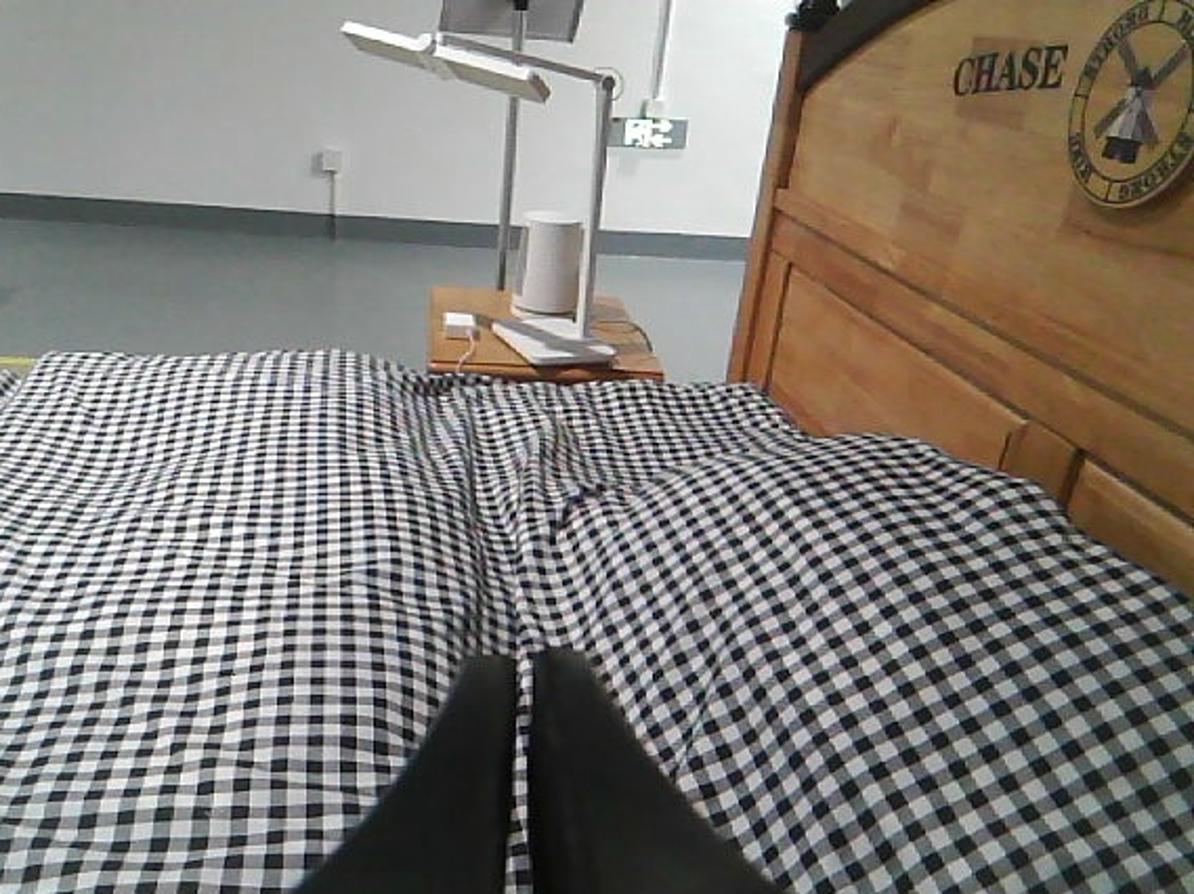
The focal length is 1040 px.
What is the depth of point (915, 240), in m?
1.09
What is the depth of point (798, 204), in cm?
137.8
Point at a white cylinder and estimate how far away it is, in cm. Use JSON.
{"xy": [552, 236], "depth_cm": 192.8}
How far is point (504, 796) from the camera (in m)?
0.09
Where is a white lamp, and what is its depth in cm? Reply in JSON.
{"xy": [454, 57], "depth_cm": 146.9}
